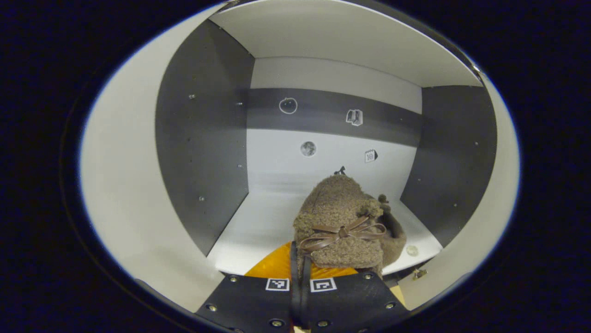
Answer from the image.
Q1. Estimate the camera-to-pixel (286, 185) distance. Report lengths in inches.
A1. about 12.4 inches

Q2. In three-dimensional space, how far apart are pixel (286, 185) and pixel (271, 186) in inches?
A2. about 1.3 inches

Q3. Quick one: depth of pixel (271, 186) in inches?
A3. about 12.4 inches

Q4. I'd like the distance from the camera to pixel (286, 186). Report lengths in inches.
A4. about 12.4 inches

